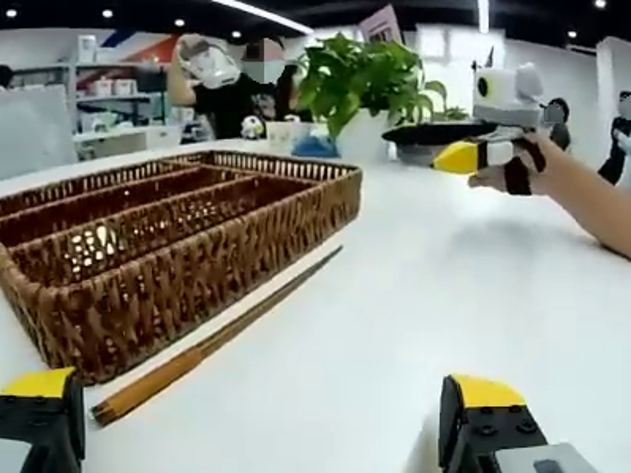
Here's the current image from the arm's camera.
Find the distance between the spot at pixel column 239, row 222 and the camera. Reply in plain English.
=> Measured from the camera, the spot at pixel column 239, row 222 is 19.0 cm away.
Find the distance between the spot at pixel column 49, row 296 and the camera. Reply in plain English.
=> The depth of the spot at pixel column 49, row 296 is 9.8 cm.
Which has the larger depth value, the spot at pixel column 109, row 130 or the spot at pixel column 487, row 223? Reply in plain English.
=> Comparing how far the spot at pixel column 109, row 130 and the spot at pixel column 487, row 223 are from the camera, the farther is the spot at pixel column 109, row 130.
Is it the spot at pixel column 103, row 239 or the spot at pixel column 404, row 272 that's closer to the camera? Reply in plain English.
=> Comparing the spot at pixel column 103, row 239 and the spot at pixel column 404, row 272, the smaller distance from the camera belongs to the spot at pixel column 103, row 239.
Need depth of the spot at pixel column 440, row 334 from the camera. Reply in plain English.
=> Relative to the camera, the spot at pixel column 440, row 334 sits at a depth of 18.0 cm.
